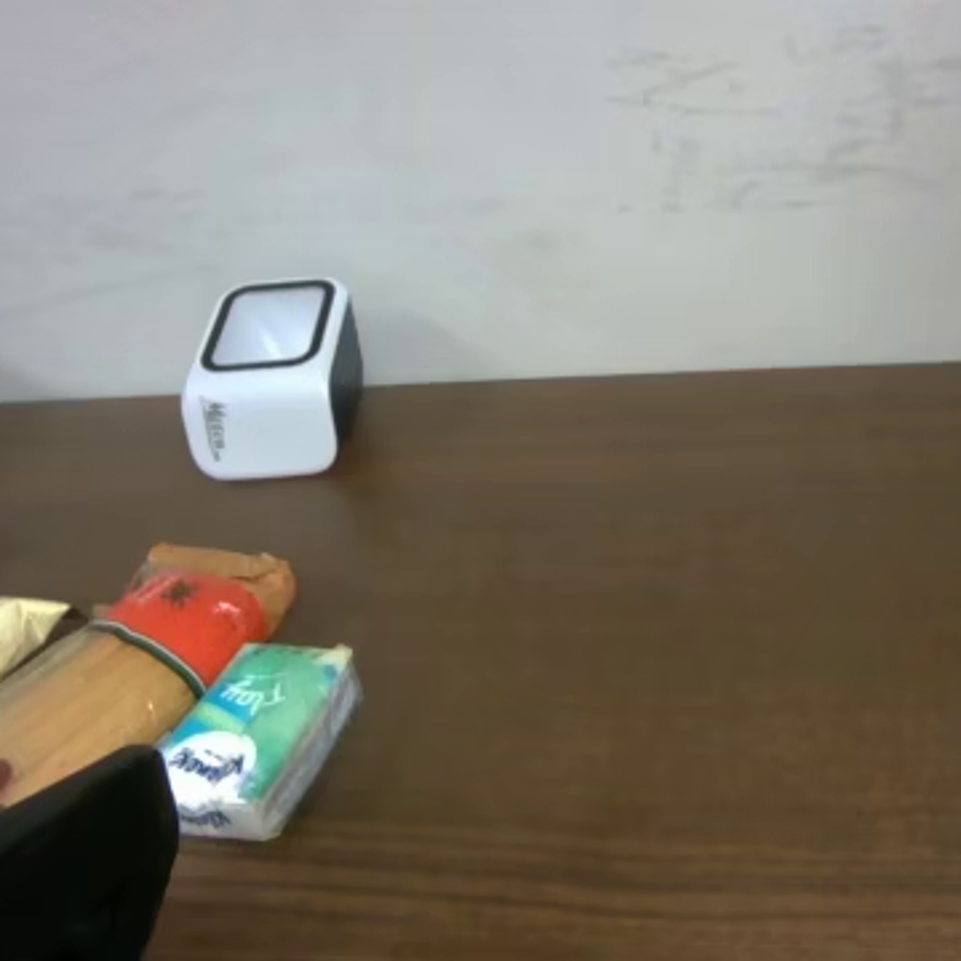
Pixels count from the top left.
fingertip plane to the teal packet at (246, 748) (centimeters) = 16.1
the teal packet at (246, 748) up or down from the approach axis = down
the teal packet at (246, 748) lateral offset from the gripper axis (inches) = left 4.8
